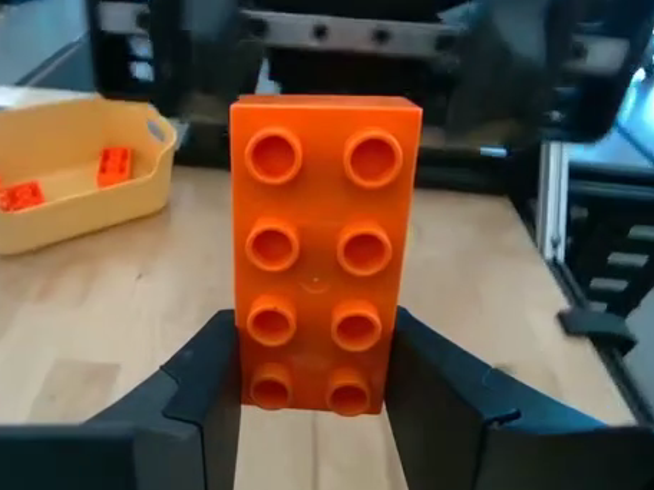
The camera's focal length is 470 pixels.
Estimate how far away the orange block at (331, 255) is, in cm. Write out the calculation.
Real size ≈ 3.1 cm
Opposite edges: (234, 253), (402, 257)
Size in pixels = √((402 − 234)² + (257 − 253)²) = 168 px
Distance = focal length × real size ÷ size in pixels = 470 × 3.1 ÷ 168 = 8.7 cm
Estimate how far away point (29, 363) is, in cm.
33.1
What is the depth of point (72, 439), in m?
0.04
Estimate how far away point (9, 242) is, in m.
0.40
